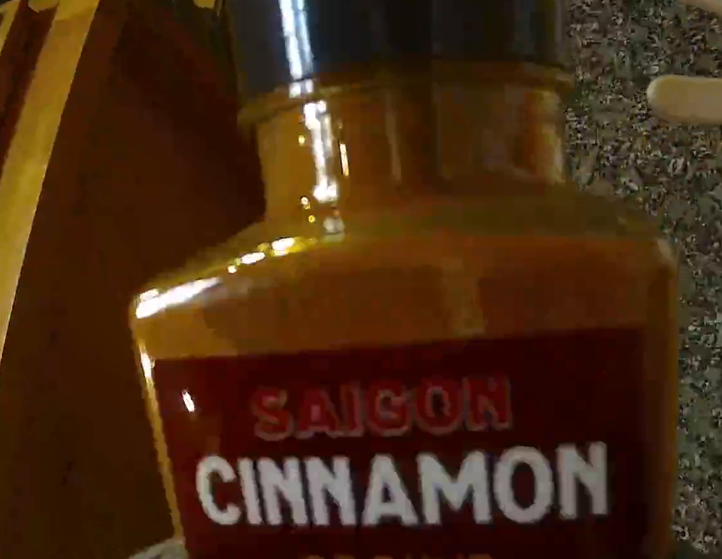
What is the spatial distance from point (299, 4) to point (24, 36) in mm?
398

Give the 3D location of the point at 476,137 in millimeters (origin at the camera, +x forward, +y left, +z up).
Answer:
(88, -16, 20)

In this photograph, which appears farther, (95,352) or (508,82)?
(95,352)

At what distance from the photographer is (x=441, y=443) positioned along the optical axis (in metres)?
0.08

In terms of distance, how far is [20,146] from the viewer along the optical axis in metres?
0.37

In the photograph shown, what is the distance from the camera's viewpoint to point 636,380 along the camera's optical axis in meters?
0.07

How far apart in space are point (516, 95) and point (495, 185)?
0.01 m

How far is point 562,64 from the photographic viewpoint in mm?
95

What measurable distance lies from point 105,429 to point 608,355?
1.207 feet

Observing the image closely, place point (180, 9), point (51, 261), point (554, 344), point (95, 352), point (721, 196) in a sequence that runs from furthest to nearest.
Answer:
point (180, 9) → point (721, 196) → point (95, 352) → point (51, 261) → point (554, 344)

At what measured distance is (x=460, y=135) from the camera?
0.09 m

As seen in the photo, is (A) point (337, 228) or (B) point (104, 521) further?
(B) point (104, 521)

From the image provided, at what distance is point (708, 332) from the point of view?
16.53 inches

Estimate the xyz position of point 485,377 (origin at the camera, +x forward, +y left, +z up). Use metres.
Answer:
(0.076, -0.015, -0.012)

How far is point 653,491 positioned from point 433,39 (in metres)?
0.07

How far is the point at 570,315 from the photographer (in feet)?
0.24

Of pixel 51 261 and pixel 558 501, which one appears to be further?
pixel 51 261

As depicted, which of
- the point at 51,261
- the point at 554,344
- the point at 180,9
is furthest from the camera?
the point at 180,9

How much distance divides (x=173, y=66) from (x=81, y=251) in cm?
15.2

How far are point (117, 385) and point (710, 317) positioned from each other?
1.342 feet

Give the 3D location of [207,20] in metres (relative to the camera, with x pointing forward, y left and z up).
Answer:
(0.713, 0.171, 0.288)

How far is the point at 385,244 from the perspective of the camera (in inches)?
3.10

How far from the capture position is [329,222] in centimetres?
8.7
